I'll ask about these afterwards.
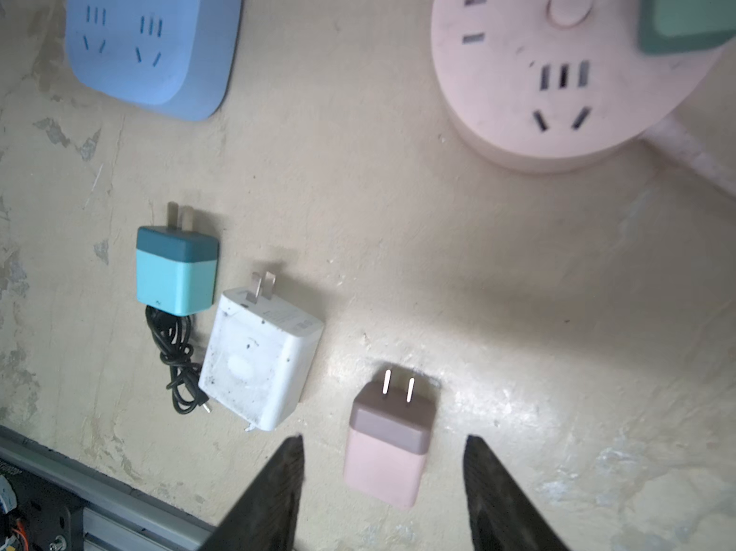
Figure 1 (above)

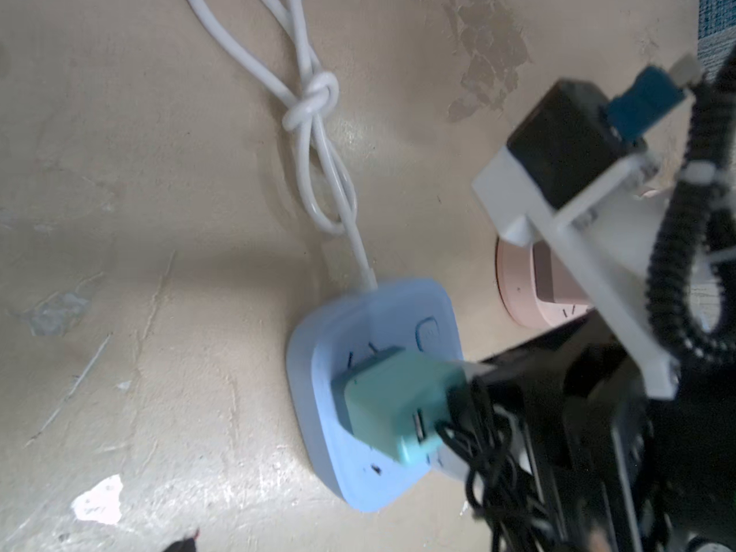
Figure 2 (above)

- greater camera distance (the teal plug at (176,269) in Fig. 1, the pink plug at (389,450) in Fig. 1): the teal plug
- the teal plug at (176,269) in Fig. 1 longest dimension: 2.7in
